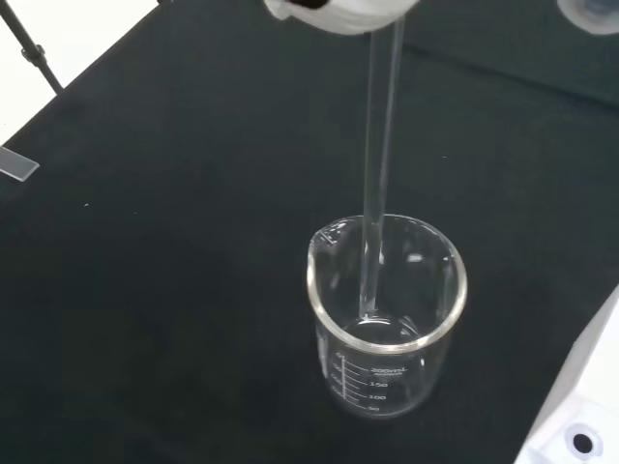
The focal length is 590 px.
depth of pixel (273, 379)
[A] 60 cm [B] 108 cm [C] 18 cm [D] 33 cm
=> D
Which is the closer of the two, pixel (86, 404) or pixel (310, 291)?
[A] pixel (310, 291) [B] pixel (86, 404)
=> A
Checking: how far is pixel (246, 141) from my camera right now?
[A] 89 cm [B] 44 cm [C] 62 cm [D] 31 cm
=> B
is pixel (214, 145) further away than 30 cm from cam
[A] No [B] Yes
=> B
